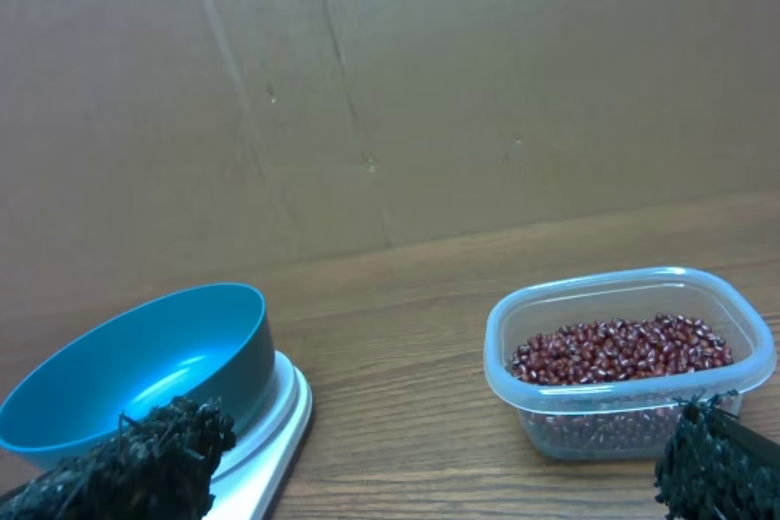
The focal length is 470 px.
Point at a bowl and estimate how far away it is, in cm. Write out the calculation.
Location: (603, 421)
Opposite edges: (488, 382), (773, 347)
Size in pixels = sqrt((773 - 488)^2 + (382 - 347)^2) = 287 px
Actual size: about 15.0 cm
Depth = focal length * actual size / size in pixels = 470 * 15.0 / 287 = 24.6 cm
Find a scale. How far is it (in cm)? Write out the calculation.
Location: (249, 474)
Opposite edges: (241, 435), (290, 459)
Size in pixels = sqrt((290 - 241)^2 + (459 - 435)^2) = 55 px
Actual size: about 3.7 cm
Depth = focal length * actual size / size in pixels = 470 * 3.7 / 55 = 31.6 cm
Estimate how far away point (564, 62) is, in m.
0.537
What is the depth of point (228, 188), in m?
0.635
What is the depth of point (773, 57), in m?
0.516
